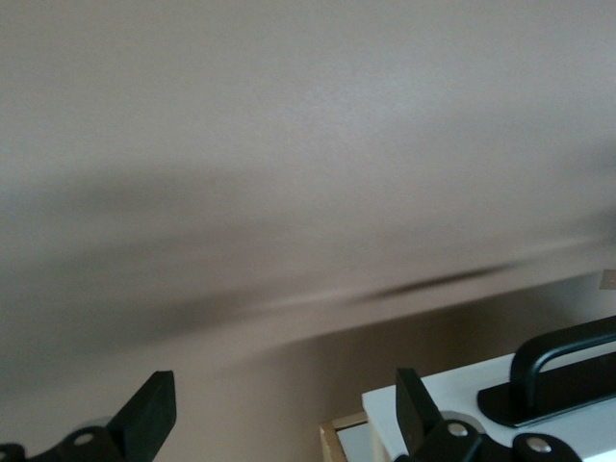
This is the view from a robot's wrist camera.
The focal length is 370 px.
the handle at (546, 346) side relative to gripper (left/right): Right
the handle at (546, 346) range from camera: 19cm
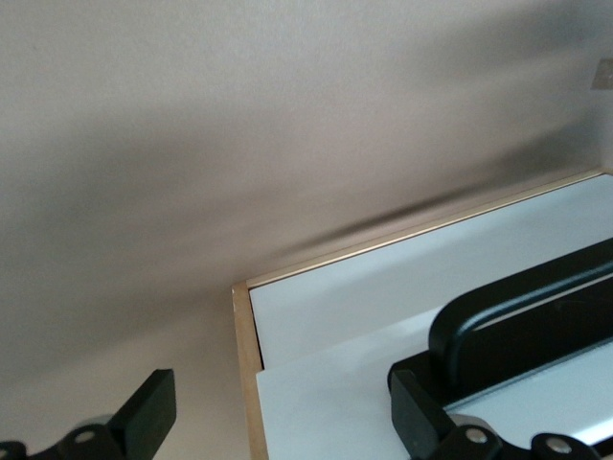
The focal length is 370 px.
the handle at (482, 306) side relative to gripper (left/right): Right
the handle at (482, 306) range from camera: 14cm
